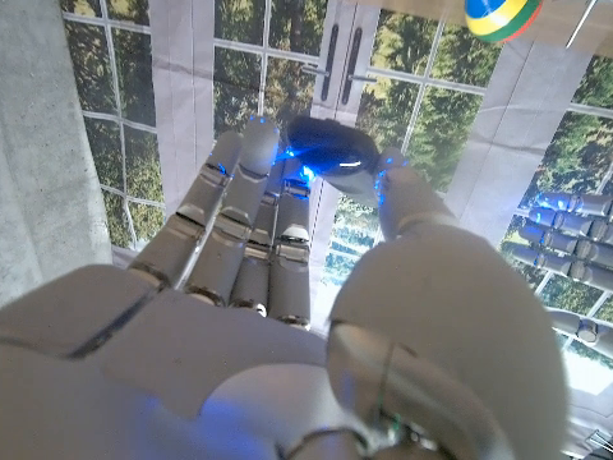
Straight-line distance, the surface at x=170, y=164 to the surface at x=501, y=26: 71.0 centimetres.
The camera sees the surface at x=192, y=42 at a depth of 61.8 centimetres.
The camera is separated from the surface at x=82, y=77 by 69.8 centimetres.
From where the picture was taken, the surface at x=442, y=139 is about 60.9 centimetres away.
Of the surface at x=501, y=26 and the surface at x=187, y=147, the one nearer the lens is the surface at x=501, y=26.
